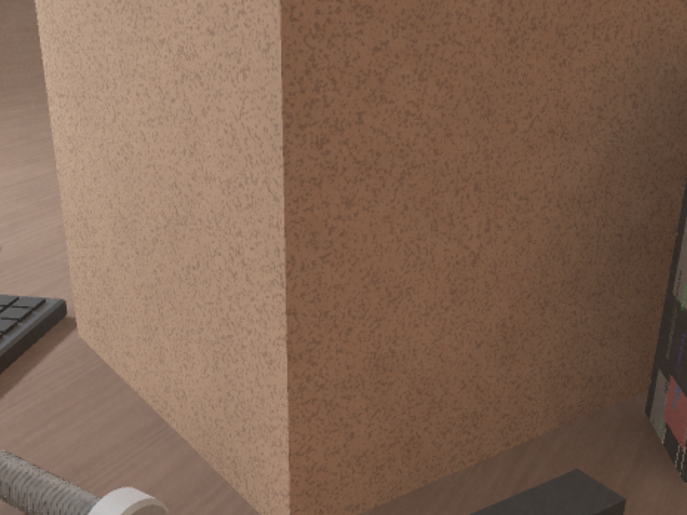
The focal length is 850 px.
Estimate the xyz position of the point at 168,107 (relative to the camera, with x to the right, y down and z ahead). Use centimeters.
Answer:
(-7.6, -6.4, 37.4)

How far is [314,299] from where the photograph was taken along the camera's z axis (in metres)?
0.33

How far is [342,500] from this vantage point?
1.220 ft

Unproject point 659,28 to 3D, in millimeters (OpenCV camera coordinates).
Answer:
(146, -105, 406)

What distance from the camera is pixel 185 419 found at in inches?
16.99

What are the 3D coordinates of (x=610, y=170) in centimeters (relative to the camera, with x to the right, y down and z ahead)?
(12.8, -4.1, 41.6)

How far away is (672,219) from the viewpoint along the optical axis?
46.0cm

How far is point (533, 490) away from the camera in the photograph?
358mm

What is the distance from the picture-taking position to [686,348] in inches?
16.26

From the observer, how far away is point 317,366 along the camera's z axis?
0.34m

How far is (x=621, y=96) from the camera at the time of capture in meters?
0.40

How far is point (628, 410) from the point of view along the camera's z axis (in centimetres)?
47.2
